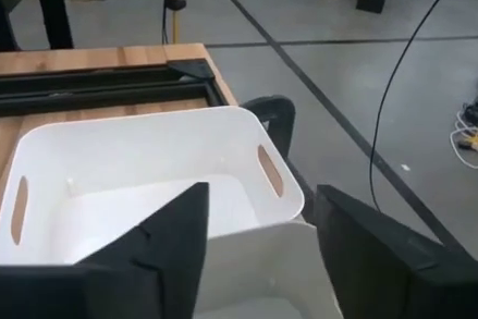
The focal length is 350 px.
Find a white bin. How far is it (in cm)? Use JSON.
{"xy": [103, 168], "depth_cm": 31.4}
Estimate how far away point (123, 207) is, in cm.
32.1
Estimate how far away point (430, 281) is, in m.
0.054
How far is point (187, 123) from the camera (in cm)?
31.5
